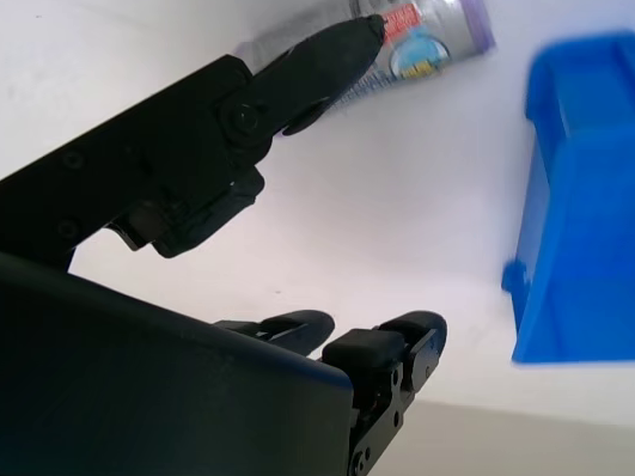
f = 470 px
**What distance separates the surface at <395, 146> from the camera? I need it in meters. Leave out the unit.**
0.299

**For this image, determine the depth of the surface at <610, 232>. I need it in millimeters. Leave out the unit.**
335

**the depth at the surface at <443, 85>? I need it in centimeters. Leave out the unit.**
26.4

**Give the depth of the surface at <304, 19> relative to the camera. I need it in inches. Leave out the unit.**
9.3

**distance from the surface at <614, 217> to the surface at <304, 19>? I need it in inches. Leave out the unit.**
9.8

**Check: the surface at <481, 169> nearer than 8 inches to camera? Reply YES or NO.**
NO.

